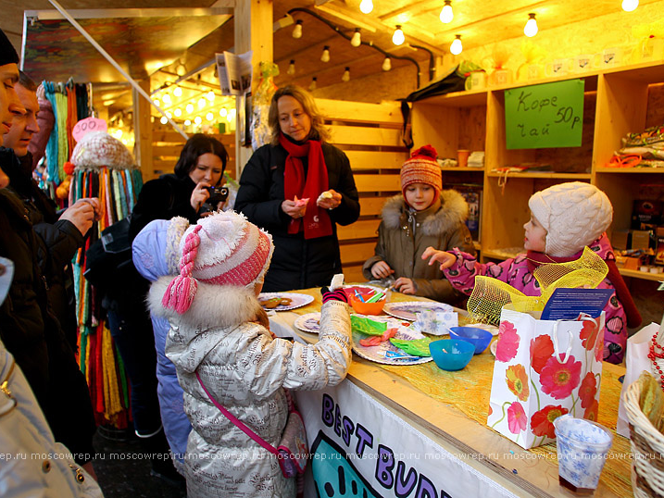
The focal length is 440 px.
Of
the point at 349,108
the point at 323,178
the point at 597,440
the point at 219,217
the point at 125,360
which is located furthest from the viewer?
the point at 349,108

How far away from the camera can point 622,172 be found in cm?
262

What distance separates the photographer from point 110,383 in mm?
2511

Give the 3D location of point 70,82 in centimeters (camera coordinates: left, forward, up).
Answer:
(168, 277, 107)

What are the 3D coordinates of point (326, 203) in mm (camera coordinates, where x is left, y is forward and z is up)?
(32, 2439, 256)

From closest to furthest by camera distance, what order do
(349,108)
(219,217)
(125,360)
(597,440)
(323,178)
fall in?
(597,440) < (219,217) < (125,360) < (323,178) < (349,108)

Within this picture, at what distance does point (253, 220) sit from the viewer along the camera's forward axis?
98.8 inches

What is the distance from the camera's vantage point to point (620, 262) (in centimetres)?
255

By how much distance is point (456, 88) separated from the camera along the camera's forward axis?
3.34 m

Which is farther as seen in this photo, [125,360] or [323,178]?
[323,178]

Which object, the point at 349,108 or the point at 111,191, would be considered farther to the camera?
the point at 349,108

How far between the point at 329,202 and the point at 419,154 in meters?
0.62

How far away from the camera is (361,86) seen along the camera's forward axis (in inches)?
201

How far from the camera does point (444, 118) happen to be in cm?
384

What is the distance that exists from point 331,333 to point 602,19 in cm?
299

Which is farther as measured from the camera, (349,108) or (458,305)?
(349,108)

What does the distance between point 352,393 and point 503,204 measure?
2.48 metres

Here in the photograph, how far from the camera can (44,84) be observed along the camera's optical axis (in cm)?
273

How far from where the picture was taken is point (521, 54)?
10.8 ft

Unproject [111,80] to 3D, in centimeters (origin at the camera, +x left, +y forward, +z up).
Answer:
(268, 525, 205)

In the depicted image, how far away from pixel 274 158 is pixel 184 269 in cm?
153

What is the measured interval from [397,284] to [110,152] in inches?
71.9

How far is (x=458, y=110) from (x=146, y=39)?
9.36 feet
